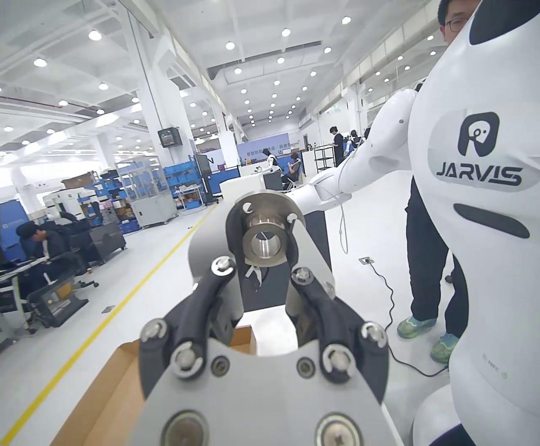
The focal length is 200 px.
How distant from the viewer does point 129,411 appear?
0.438m

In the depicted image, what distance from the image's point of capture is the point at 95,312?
7.310ft

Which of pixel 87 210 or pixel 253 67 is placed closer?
pixel 87 210

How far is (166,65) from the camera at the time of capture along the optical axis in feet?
14.185

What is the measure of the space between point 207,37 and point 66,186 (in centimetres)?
553.5

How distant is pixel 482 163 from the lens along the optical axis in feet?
0.450

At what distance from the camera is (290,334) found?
1.992 feet

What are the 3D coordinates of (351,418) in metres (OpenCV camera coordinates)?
(0.023, 0.050, 0.049)

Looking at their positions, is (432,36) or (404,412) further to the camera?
(432,36)

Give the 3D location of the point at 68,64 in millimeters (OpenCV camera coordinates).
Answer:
(-4436, -3644, 4070)

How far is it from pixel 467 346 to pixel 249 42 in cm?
688.3

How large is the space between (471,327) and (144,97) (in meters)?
6.083

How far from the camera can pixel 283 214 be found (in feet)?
0.415

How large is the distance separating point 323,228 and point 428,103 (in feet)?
3.507

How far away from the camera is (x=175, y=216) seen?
627.1 cm

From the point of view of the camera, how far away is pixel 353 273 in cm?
194.9

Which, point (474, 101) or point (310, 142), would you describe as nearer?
point (474, 101)

